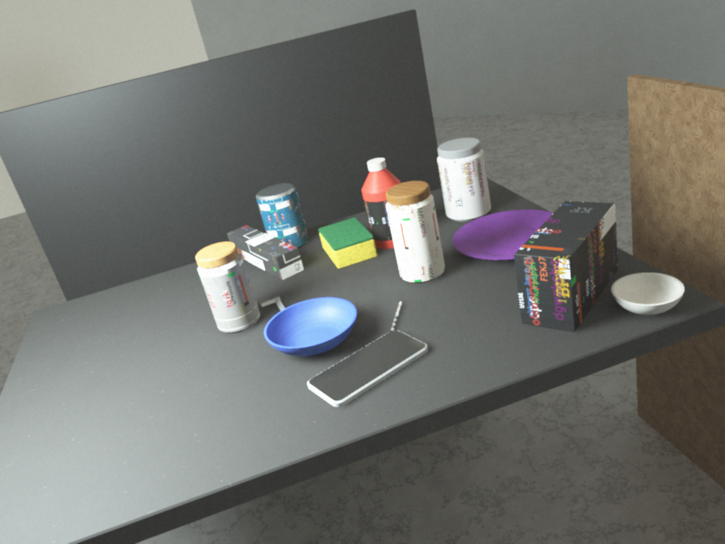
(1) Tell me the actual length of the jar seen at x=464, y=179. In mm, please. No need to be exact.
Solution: 142
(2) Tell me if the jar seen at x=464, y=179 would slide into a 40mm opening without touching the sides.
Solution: No.
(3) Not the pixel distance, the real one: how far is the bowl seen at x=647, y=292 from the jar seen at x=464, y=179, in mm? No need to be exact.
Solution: 396
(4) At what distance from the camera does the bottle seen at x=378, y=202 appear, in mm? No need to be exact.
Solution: 1091
